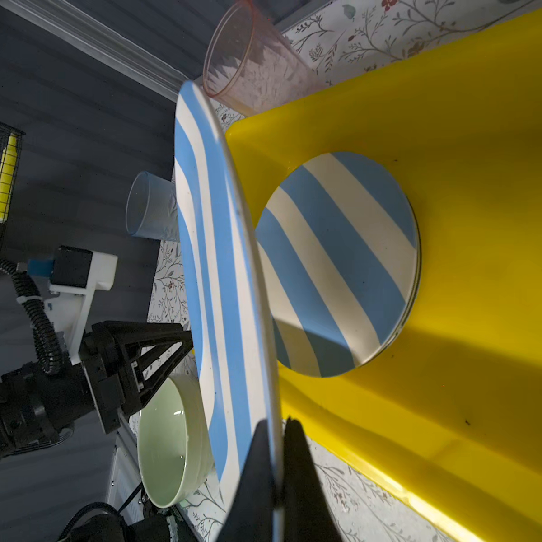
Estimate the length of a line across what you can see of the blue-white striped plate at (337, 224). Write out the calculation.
Real size ≈ 18.6 cm
Opposite edges: (322, 155), (360, 364)
Size in the image = √((360 − 322)² + (364 − 155)²) = 212 px
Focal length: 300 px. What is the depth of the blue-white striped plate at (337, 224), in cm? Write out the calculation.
Distance from the camera = focal length × real size / size in the image = 300 × 18.6 / 212 = 26.3 cm
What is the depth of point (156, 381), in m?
0.294
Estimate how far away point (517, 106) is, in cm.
18.7
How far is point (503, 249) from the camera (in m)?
0.220
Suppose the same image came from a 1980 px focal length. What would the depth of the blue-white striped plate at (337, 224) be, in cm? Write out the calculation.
Distance from the camera = focal length × real size / size in the image = 1980 × 18.6 / 212 = 173.7 cm
